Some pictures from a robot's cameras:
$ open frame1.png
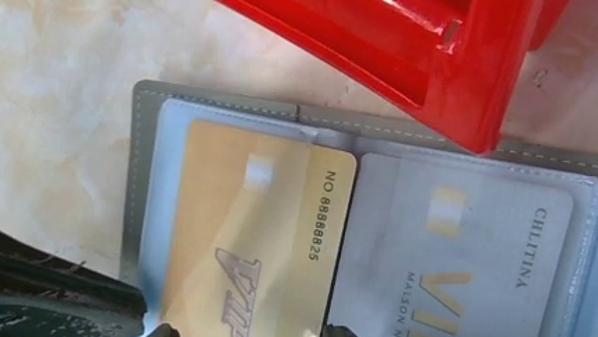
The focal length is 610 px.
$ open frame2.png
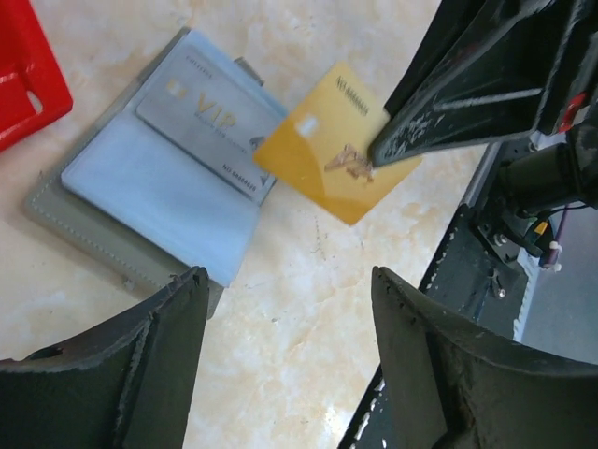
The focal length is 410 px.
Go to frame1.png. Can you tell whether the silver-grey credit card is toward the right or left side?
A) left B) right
B
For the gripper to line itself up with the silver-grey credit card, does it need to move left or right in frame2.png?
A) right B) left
B
